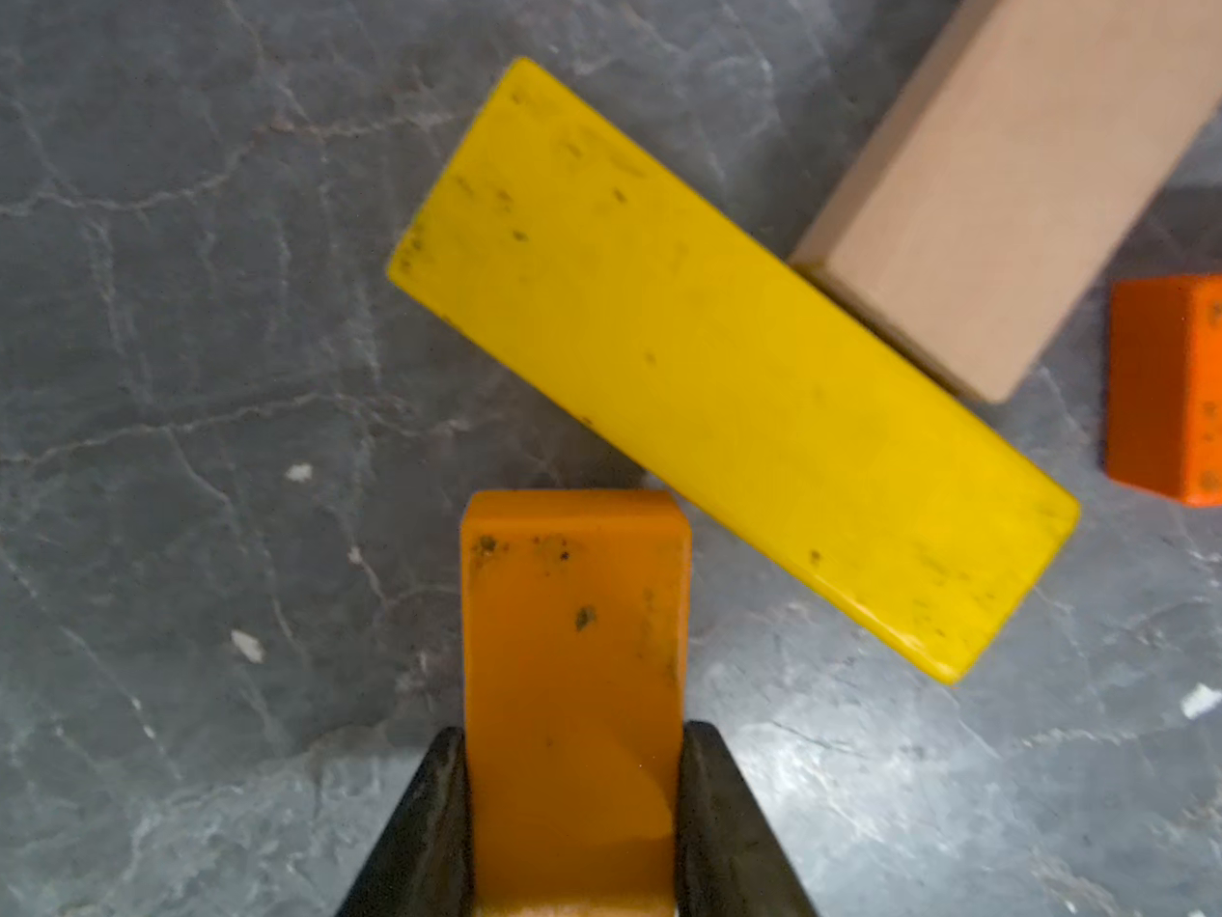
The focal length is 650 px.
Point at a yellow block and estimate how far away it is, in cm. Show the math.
Position in the image: (564, 249)
Endpoints: (450, 163), (1025, 592)
Apparent size = √((1025 - 450)² + (592 - 163)²) = 717 px
True size ≈ 8.9 cm
Depth = focal length × true size / apparent size = 650 × 8.9 / 717 = 8.1 cm
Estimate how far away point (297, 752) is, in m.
0.099
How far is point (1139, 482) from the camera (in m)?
0.093
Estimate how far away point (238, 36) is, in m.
0.086
